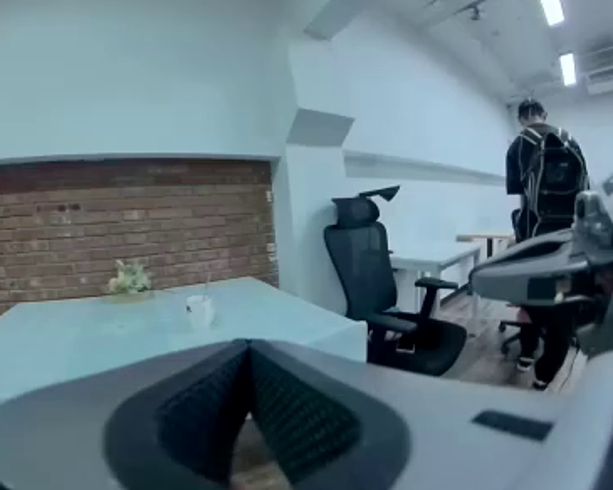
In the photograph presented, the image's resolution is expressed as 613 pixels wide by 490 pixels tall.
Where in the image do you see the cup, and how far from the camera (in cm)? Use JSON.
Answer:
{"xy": [199, 307], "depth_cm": 69.1}

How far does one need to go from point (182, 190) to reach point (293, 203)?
1.918 ft

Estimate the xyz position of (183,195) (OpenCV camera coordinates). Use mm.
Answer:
(-615, -247, 1159)

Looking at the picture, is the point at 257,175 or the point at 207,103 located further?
the point at 257,175

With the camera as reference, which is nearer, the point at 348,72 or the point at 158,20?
the point at 158,20

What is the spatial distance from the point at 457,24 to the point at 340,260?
359.2 centimetres

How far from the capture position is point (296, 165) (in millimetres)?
1326

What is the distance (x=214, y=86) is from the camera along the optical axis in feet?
3.541

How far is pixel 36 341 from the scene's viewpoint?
460 millimetres

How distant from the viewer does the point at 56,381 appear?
0.342m

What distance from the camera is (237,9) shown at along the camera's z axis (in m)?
1.112

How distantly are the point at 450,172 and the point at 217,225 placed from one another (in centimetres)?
274.2

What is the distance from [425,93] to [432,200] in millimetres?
1118

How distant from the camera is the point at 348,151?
1645 millimetres

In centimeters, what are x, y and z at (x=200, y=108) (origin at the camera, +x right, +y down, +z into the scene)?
(-49.9, -67.3, 105.1)

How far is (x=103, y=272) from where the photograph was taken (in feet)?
3.110

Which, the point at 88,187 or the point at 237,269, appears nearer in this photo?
the point at 88,187

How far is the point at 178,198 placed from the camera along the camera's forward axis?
3.762ft
